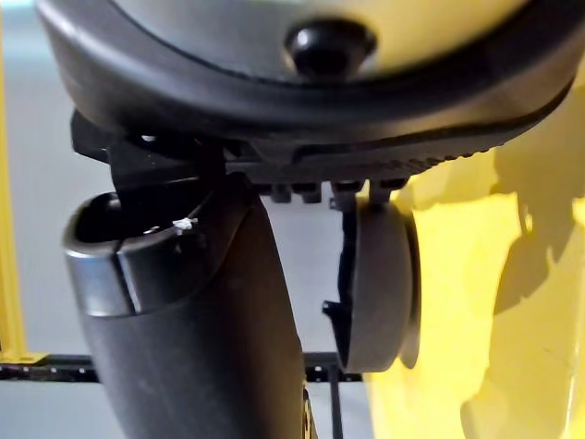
1. Find the real distance, not the image one, between the point at column 562, row 176 and the point at column 569, row 237.
about 1.9 cm
2. How much distance lies between the point at column 241, row 80 and the point at column 332, row 79, point to point?
about 1.6 cm
3. How far does the camera sit from the point at column 241, row 80?
about 5.1 cm
4. Can you tell how far the point at column 570, row 404 is from the camera?
about 8.2 cm
5. I want to know how far the point at column 562, row 176 is from the camera.
about 8.5 cm
6. the depth at the point at column 332, row 79?
about 5.1 cm
7. For this image, determine the depth of the point at column 569, row 237.
about 8.3 cm
8. what depth is the point at column 276, row 264 at
about 7.8 cm
